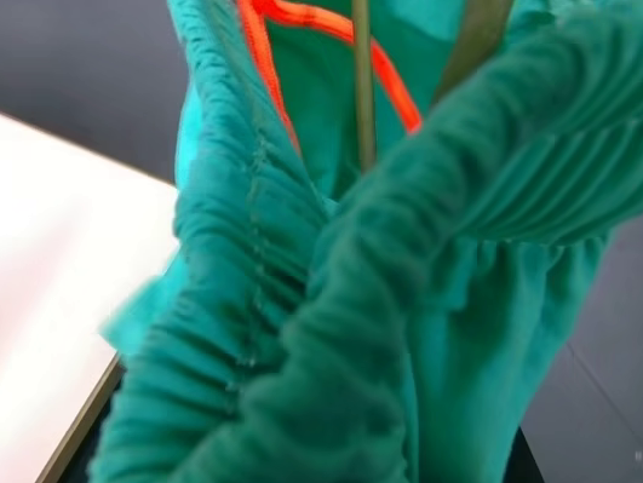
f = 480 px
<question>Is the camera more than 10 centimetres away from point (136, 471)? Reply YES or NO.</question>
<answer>NO</answer>
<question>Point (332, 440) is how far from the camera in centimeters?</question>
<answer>It's 6.7 centimetres away.</answer>
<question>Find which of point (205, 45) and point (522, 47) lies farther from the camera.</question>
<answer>Point (205, 45), I'd say.</answer>
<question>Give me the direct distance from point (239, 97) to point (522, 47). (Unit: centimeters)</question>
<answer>4.7 centimetres or so.</answer>
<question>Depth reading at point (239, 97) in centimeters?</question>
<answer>Around 8.7 centimetres.</answer>
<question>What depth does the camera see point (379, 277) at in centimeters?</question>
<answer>Close to 6.9 centimetres.</answer>
